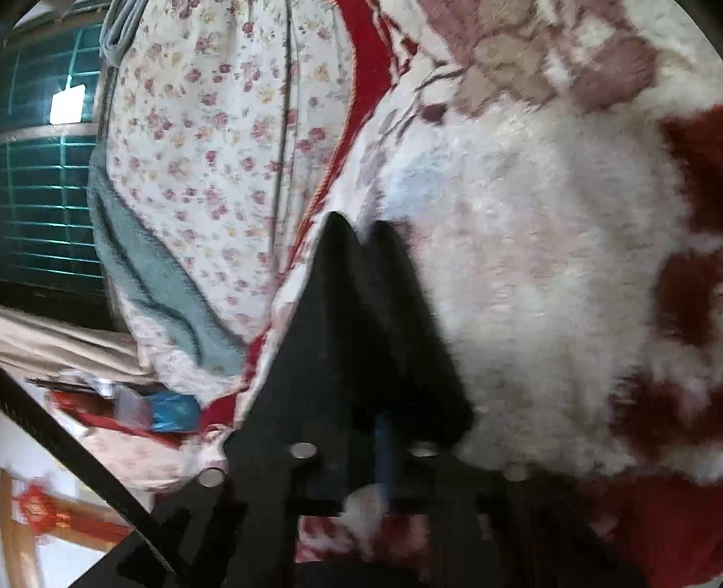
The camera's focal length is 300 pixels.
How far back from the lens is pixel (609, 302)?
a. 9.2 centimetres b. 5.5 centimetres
b
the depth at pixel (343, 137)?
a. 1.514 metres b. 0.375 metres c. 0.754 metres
b
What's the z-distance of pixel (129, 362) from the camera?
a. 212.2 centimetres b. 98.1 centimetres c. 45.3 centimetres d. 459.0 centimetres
b
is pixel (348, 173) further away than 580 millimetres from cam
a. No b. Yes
a
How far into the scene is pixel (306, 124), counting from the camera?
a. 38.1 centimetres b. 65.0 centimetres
a
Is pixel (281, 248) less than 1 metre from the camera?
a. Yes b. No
a
